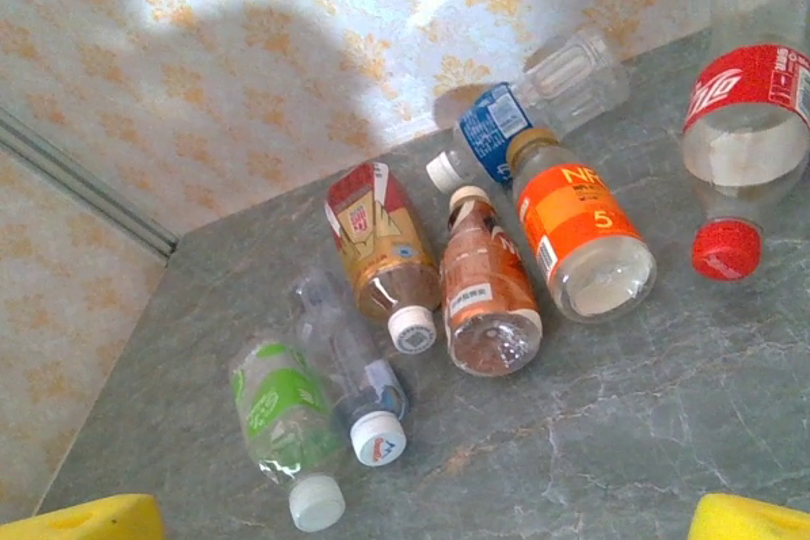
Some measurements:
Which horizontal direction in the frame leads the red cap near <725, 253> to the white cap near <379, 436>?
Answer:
left
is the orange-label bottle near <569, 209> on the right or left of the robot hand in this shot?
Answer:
right
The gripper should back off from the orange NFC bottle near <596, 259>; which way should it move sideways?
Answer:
left
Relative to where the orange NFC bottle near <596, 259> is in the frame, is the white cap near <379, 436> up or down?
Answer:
down
